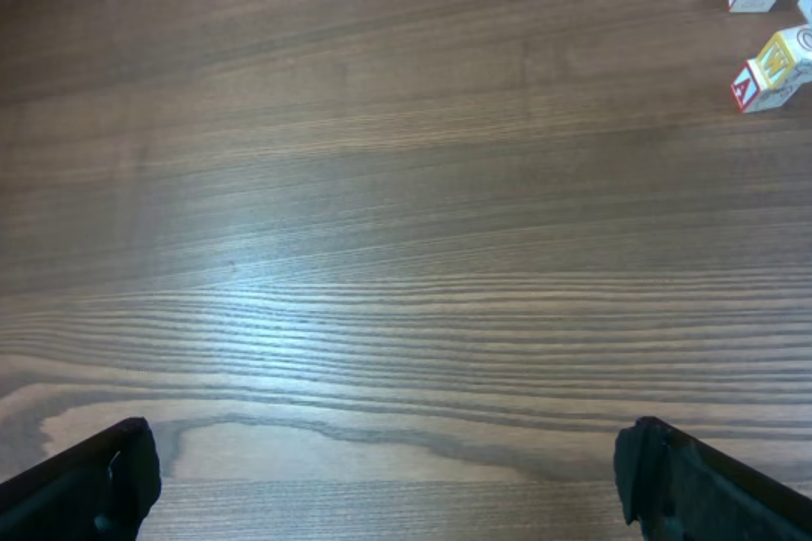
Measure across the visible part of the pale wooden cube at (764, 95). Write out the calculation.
Real size ~ 3.9 cm
Endpoints: (735, 78), (780, 105)
Size in pixels = sqrt((780 - 735)**2 + (105 - 78)**2) = 52 px
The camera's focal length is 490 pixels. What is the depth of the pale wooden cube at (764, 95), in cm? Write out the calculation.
Depth = focal length * real size / size in pixels = 490 * 3.9 / 52 = 36.8 cm
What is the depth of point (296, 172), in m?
0.44
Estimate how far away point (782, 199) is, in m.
0.36
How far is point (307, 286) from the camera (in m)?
0.41
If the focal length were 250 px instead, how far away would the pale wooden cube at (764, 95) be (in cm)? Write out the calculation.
Depth = focal length * real size / size in pixels = 250 * 3.9 / 52 = 18.8 cm
